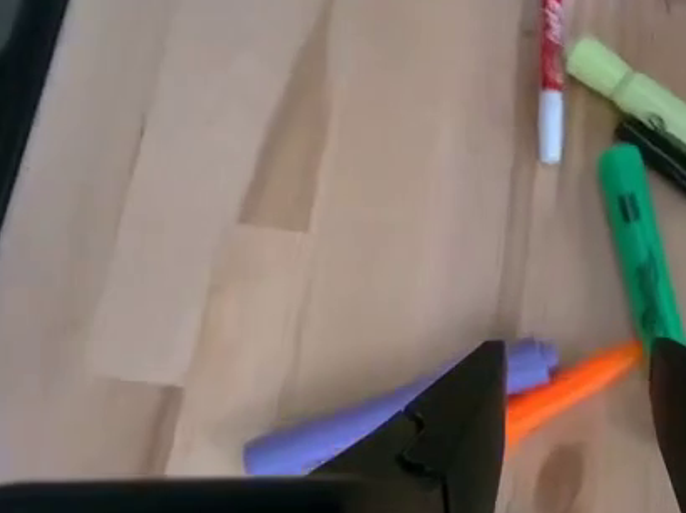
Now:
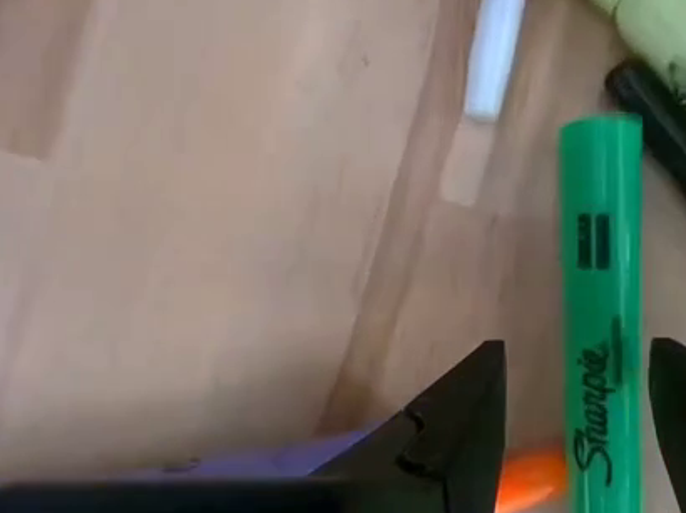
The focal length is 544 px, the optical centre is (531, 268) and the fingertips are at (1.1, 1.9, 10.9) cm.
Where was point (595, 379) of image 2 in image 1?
[645, 282]
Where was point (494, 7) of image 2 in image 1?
[548, 105]
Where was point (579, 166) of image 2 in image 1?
[610, 173]
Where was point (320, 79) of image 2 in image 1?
[457, 155]
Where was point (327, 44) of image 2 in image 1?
[456, 139]
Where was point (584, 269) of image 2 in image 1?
[627, 222]
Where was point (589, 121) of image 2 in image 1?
[611, 151]
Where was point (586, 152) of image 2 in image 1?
[612, 166]
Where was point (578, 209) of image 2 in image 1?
[616, 194]
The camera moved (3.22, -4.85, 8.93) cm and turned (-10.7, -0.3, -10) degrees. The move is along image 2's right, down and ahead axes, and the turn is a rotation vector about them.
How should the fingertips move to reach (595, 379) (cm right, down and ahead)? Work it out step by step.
Same point in image 1: (645, 282)
Lens distortion: small
With the camera's turn undone = (645, 282) rotated by (10.7, 0.3, 10) degrees = (654, 200)
Disparity in y = 200 - 379 = -179 px
Pixels from centre = 200 - 268 = -68 px
Depth = (focal length * move down - pixels from centre * move ahead) / disparity = (544 * (-4.85) - (-68) * 8.93) / (-179) = (-2638.4 - (-607.24)) / (-179) = -2031.16 / (-179) = 11.3 cm
Right of the camera = (x - centre x) * depth / focal length = (595 - 531) * 11.3 / 544 = 1.3 cm
Down from the camera = (y - centre y) * depth / focal length = (379 - 268) * 11.3 / 544 = 2.3 cm
Offset = (right, down, depth) - fingertips = (1.3, 2.3, 11.3) - (1.1, 1.9, 10.9) = (0.2, 0.4, 0.4) cm
Between the fingers? yes
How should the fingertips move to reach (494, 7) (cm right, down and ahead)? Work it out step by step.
Same point in image 1: (548, 105)
Lens distortion: small
With the camera's turn undone = (548, 105) rotated by (10.7, 0.3, 10) degrees = (592, -7)
Disparity in x = 592 - 494 = 98 px
Pixels from centre = 592 - 531 = 61 px
Depth = (focal length * move right - pixels from centre * move ahead) / disparity = (544 * 3.22 - 61 * 8.93) / 98 = (1751.68 - 544.73) / 98 = 1206.95 / 98 = 12.3 cm
Right of the camera = (x - centre x) * depth / focal length = (494 - 531) * 12.3 / 544 = -0.8 cm
Down from the camera = (y - centre y) * depth / focal length = (7 - 268) * 12.3 / 544 = -5.9 cm
Offset = (right, down, depth) - fingertips = (-0.8, -5.9, 12.3) - (1.1, 1.9, 10.9) = (-1.9, -7.8, 1.4) cm
Between the fingers? no
